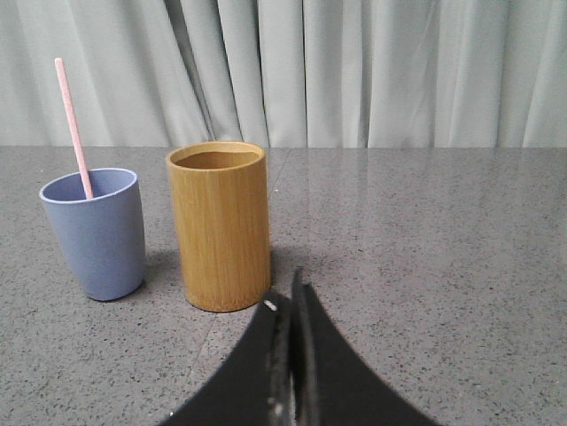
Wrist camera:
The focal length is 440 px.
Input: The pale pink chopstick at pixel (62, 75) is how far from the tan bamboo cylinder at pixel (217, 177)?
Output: Approximately 0.184 meters.
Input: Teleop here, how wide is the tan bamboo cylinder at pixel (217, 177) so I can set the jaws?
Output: Approximately 0.076 meters.
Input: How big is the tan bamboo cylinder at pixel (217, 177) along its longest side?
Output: Approximately 0.151 meters.
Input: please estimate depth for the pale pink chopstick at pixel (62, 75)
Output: Approximately 0.390 meters.
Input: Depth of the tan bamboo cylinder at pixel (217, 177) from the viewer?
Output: Approximately 0.327 meters.
